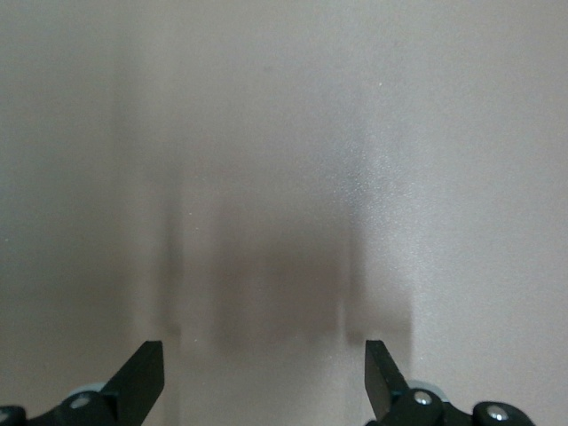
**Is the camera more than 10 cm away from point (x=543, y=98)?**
yes

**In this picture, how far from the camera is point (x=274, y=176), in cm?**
16.9 cm

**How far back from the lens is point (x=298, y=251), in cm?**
16.9 cm

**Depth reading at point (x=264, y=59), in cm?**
16.9 cm

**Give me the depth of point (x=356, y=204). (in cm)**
16.6 cm

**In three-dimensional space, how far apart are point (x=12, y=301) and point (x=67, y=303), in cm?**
3.1 cm

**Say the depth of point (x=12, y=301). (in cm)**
18.3 cm

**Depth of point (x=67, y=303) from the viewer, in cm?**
18.0 cm

